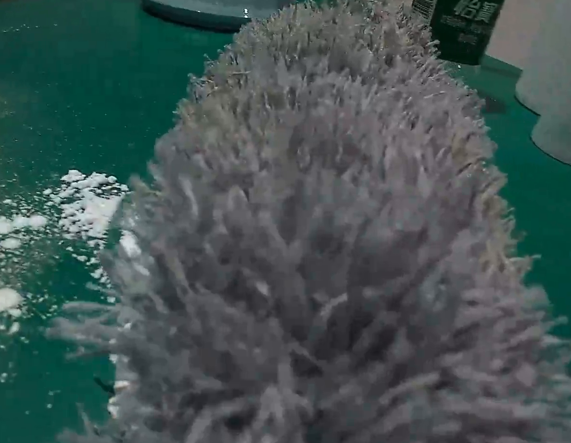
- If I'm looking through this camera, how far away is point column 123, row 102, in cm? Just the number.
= 25.5
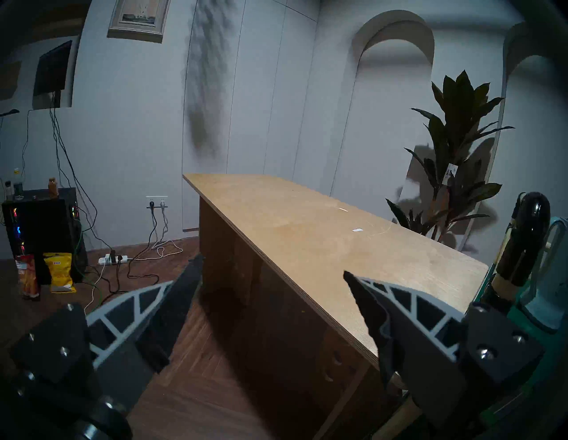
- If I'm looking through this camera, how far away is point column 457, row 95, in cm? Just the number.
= 90.6
